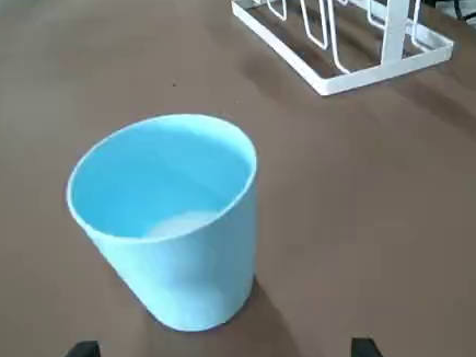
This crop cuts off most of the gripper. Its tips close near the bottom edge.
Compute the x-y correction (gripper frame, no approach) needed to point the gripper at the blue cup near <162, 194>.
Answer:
Left 1.5 inches, up 1.8 inches
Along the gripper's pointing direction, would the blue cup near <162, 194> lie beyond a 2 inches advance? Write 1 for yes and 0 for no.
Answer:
1
